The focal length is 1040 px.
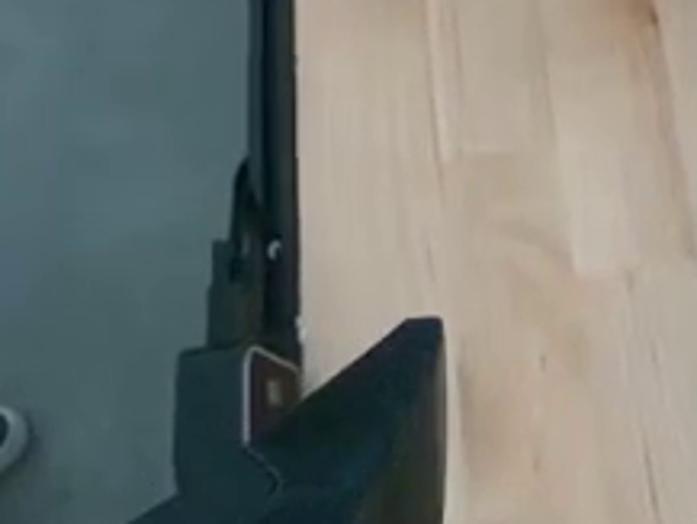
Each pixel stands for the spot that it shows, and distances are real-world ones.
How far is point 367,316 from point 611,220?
0.098 meters

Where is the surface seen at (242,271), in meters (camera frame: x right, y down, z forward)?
(-0.036, 0.003, 0.384)

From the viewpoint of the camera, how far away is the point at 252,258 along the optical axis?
404 mm

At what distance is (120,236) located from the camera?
1.467 metres

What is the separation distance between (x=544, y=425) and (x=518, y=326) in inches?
1.46

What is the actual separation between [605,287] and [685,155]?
0.196 feet

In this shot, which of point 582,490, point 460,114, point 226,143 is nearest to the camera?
point 582,490

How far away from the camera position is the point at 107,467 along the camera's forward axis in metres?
1.360

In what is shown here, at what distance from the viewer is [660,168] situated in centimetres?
37.8

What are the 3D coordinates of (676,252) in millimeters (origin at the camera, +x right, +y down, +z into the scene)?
(119, -3, 366)

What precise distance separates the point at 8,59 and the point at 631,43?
54.82 inches

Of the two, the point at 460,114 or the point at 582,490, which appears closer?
the point at 582,490

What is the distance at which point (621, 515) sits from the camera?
34.3cm

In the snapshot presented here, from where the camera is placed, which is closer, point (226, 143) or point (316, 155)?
point (316, 155)

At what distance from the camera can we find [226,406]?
0.341m

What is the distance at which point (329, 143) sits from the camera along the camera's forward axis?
42.3cm

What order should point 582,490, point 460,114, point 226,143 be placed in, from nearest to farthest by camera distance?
point 582,490 → point 460,114 → point 226,143

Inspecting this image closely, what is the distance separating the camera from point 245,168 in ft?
1.409

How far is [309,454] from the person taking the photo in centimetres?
7.5

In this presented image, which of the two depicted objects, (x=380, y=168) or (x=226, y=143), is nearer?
(x=380, y=168)

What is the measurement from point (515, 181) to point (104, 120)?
4.025ft

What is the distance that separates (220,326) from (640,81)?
0.599ft

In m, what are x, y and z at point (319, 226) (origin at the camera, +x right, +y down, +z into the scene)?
(-0.010, -0.014, 0.412)
